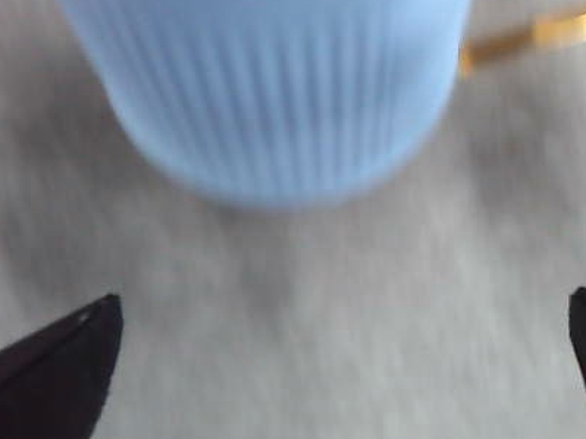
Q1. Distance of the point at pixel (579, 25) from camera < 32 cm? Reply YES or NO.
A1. YES.

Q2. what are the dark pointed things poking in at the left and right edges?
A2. They look like the gripper's own fingertips.

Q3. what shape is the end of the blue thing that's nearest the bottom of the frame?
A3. It's rounded, like a curved rim or base.

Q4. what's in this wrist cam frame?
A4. A blurry close-up of a ribbed light blue cup-like object on a grey surface, with dark gripper fingertips at the lower edges and part of a thin golden-brown item at the upper right.

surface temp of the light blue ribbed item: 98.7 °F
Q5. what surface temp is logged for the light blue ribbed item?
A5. 98.7 °F

